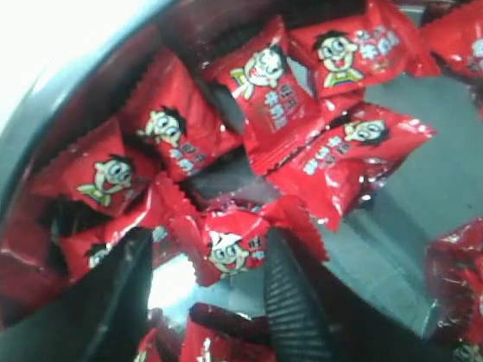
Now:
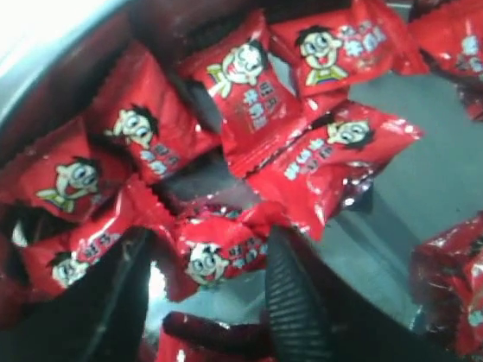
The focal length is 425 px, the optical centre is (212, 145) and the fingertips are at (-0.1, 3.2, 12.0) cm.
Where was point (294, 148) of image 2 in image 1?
[312, 146]
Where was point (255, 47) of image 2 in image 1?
[275, 52]
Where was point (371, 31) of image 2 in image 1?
[385, 35]
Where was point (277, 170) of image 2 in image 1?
[296, 167]
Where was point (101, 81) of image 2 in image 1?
[134, 85]
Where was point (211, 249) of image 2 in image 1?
[232, 240]
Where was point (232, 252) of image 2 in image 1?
[252, 244]
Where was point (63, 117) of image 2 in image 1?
[101, 118]
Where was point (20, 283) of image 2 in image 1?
[59, 273]
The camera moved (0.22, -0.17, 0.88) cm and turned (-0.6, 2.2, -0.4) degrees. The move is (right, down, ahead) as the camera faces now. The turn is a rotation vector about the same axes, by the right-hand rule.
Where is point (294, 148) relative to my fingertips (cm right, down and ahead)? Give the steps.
Same point in image 1: (312, 146)
Lens distortion: small
Corrected for the turn = (312, 146) rotated by (0.6, -2.2, 0.4) degrees = (295, 142)
Disparity in y = 142 - 148 = -6 px, too small to triangulate
Estimated depth ≈ 12.6 cm
Right of the camera = (x - centre x) · depth / focal length = (294 - 212) · 12.6 / 425 = 2.4 cm
Down from the camera = (y - centre y) · depth / focal length = (148 - 145) · 12.6 / 425 = 0.1 cm
Offset = (right, down, depth) - fingertips = (2.4, 0.1, 12.6) - (-0.1, 3.2, 12.0) = (2.5, -3.1, 0.6) cm
Between the fingers? no
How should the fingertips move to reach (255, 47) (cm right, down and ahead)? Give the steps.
Same point in image 1: (275, 52)
Lens distortion: small
Corrected for the turn = (275, 52) rotated by (0.6, -2.2, 0.4) degrees = (259, 48)
Disparity in x = 259 - 255 = 4 px, too small to triangulate
Estimated depth ≈ 11.5 cm
Right of the camera = (x - centre x) · depth / focal length = (255 - 212) · 11.5 / 425 = 1.2 cm
Down from the camera = (y - centre y) · depth / focal length = (47 - 145) · 11.5 / 425 = -2.7 cm
Offset = (right, down, depth) - fingertips = (1.2, -2.7, 11.5) - (-0.1, 3.2, 12.0) = (1.3, -5.9, -0.5) cm
Between the fingers? no
